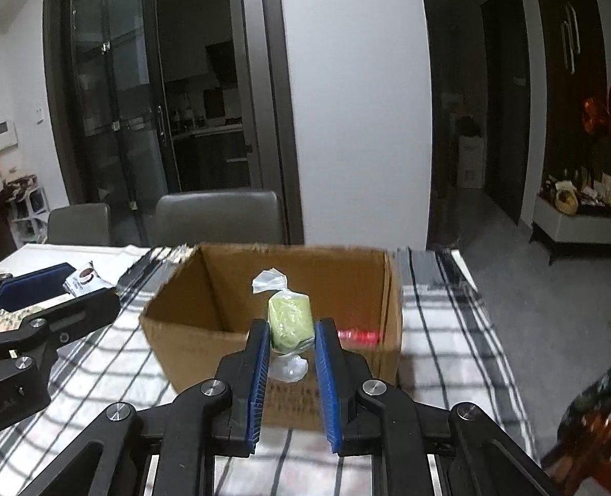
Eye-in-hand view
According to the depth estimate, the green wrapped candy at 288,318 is 0.4 feet from the camera.
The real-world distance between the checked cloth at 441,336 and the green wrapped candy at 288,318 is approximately 1.2 feet.
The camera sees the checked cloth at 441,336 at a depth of 1.4 feet.
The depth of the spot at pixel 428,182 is 4.3 feet.
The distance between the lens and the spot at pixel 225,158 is 11.1 feet.
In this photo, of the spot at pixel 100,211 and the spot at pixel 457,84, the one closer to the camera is the spot at pixel 100,211.
